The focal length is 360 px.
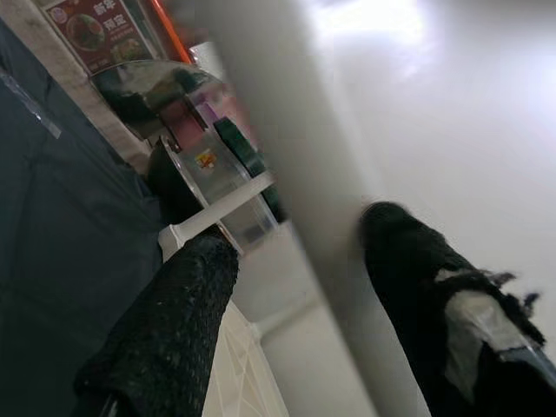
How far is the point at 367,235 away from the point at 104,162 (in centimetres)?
61.3

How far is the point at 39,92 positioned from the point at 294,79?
54.6cm

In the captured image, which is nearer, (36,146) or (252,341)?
(36,146)

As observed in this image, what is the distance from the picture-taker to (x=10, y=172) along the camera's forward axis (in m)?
0.307

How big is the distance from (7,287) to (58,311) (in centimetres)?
4.3

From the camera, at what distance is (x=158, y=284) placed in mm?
67

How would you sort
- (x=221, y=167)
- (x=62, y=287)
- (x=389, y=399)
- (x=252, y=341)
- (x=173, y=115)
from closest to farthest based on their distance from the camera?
(x=389, y=399) < (x=62, y=287) < (x=252, y=341) < (x=221, y=167) < (x=173, y=115)

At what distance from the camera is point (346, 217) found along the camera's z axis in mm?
95

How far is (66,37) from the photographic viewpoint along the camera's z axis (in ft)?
2.875

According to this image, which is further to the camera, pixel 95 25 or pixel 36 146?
pixel 95 25

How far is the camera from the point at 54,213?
33.8 cm

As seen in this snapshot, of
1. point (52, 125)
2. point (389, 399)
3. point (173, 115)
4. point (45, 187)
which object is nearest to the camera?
point (389, 399)

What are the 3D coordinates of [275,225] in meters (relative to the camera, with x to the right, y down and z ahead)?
(-0.020, 0.050, 1.055)

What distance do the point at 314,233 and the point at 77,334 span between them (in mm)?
251

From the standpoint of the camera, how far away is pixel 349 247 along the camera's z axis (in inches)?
3.83

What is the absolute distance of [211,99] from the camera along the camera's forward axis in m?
1.180

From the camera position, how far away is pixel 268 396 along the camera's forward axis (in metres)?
0.674

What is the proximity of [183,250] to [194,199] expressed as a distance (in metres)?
0.847

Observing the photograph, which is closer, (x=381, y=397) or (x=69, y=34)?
(x=381, y=397)

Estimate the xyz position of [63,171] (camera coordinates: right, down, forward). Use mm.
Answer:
(-258, -44, 417)

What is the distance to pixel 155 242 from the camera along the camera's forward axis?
2.008 ft

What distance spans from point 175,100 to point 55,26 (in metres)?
0.356

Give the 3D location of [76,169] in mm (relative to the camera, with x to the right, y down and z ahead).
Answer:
(-268, -50, 458)
